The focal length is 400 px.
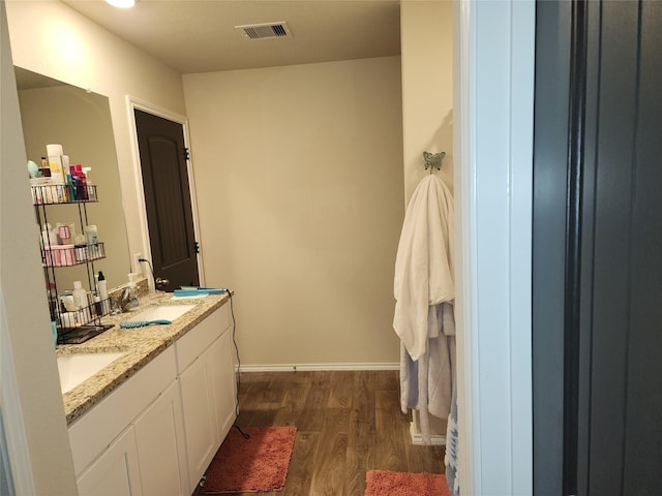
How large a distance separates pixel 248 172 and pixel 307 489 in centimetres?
238

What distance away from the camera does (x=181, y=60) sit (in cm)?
301

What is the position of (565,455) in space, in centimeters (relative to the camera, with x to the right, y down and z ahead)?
(35, 31, 61)

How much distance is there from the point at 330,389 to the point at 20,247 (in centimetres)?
273

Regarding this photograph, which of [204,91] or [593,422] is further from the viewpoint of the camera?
[204,91]

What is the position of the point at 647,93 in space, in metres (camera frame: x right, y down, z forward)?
(0.32, -0.16, 0.41)

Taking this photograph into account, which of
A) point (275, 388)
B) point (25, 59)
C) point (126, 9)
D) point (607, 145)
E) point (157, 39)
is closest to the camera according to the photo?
point (607, 145)

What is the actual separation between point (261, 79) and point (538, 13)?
3030 mm

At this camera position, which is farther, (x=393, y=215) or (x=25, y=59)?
(x=393, y=215)

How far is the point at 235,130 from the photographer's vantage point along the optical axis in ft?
11.1

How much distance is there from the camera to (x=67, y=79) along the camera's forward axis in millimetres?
2037

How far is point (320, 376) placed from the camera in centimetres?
344

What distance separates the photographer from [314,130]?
3305mm

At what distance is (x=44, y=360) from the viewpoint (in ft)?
2.81

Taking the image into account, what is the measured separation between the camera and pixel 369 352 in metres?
3.47

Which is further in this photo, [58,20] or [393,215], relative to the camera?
[393,215]

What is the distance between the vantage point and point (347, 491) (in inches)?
83.0

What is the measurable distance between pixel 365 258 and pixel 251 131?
1.43 meters

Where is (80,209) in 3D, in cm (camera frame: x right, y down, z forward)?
(-130, -20, 208)

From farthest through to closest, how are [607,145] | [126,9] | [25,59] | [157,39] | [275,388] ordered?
[275,388] > [157,39] > [126,9] > [25,59] > [607,145]

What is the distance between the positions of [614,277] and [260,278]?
10.4 feet

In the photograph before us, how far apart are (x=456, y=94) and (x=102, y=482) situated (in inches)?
62.7

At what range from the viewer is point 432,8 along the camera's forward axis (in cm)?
218
